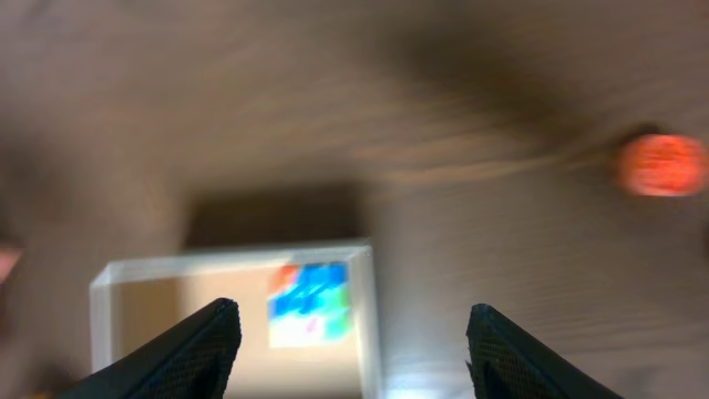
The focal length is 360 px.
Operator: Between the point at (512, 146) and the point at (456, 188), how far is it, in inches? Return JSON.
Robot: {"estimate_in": 2.5}
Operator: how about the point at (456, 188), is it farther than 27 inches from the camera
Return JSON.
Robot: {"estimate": false}
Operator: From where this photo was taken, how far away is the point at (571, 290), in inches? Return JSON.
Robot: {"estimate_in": 12.4}
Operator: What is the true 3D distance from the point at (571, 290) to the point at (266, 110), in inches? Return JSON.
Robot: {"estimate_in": 12.8}
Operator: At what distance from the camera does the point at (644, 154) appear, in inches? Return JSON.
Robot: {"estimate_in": 11.7}
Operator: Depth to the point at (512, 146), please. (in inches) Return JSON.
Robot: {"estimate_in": 12.9}
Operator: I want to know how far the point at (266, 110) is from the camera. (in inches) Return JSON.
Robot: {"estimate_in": 13.7}
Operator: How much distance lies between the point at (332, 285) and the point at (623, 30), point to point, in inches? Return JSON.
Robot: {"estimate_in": 13.6}
